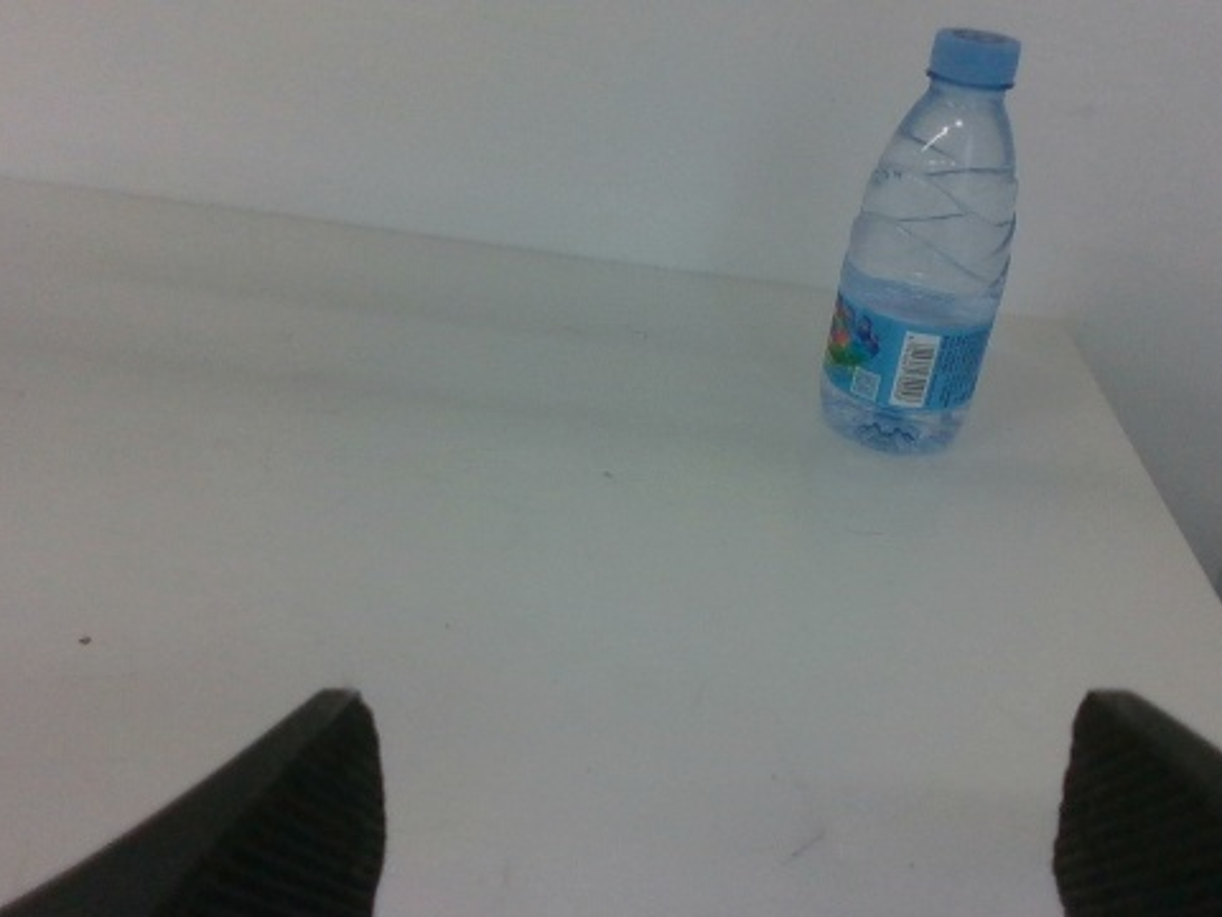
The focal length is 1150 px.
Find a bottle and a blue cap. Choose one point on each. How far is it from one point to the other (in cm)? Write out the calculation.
Bottle: pixel (927, 255), depth ~ 44.8 cm
Blue cap: pixel (971, 54), depth ~ 42.2 cm
Gap in the image plane ~ 6.9 cm
Depth gap = 44.8 - 42.2 = 2.6 cm
Total distance = sqrt(gap in the image plane**2 + depth gap**2) = sqrt(6.9**2 + 2.6**2) = 7.4 cm
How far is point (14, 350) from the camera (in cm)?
47.0
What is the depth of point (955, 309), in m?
0.46
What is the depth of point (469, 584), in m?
0.38
